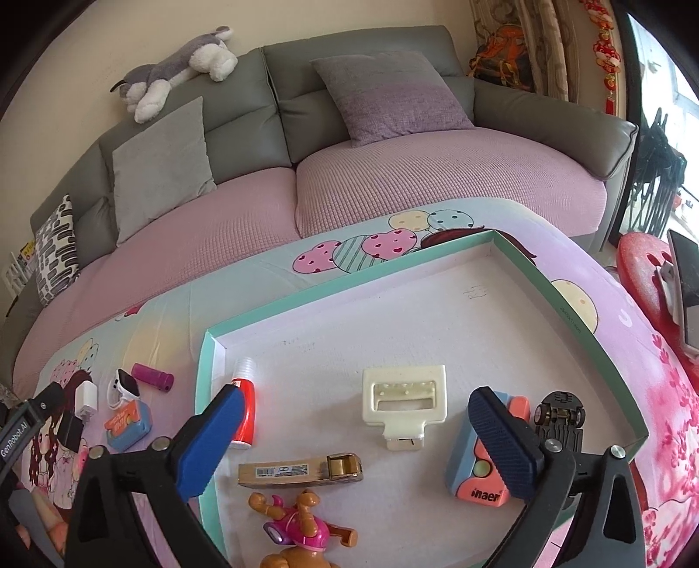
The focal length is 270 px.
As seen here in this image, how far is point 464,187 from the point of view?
40.4 cm

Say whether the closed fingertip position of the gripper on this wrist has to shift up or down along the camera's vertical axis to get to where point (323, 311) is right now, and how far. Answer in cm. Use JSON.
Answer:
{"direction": "up", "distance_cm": 3.4}

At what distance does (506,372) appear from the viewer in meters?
0.169

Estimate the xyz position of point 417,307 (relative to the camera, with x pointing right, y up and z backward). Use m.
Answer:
(0.054, 0.001, -0.224)

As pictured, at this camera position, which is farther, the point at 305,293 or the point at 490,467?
the point at 305,293

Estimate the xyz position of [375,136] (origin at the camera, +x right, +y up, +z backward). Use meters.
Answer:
(0.056, 0.470, -0.624)

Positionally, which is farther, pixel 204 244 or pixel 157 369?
pixel 204 244

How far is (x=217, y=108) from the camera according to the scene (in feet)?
2.127

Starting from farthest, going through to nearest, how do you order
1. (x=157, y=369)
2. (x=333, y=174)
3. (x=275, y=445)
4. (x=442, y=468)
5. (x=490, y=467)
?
(x=333, y=174), (x=157, y=369), (x=275, y=445), (x=442, y=468), (x=490, y=467)

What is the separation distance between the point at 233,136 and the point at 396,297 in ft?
2.773

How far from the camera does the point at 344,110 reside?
61.8 cm

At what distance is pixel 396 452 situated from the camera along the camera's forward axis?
0.501 feet

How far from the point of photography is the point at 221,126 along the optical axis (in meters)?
0.690

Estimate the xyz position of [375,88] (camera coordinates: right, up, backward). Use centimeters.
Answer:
(6.1, 63.5, -58.4)

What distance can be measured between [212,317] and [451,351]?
251 mm

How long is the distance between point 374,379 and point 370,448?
4.8 centimetres

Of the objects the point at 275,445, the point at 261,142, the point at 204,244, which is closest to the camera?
the point at 275,445

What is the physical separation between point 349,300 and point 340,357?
0.182 ft

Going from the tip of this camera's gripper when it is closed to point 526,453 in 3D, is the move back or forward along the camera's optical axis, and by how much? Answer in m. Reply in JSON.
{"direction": "back", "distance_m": 0.070}

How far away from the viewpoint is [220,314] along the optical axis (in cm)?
27.7

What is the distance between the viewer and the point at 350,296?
23.7 centimetres

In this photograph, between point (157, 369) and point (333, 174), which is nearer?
point (157, 369)

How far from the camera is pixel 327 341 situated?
0.221m

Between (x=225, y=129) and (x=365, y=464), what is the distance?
99.6cm

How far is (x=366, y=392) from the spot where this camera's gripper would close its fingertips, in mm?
31

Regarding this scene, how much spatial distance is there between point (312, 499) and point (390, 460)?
5.6 centimetres

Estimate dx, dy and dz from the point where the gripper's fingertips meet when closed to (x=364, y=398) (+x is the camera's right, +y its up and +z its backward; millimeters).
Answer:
(5, -17, -26)
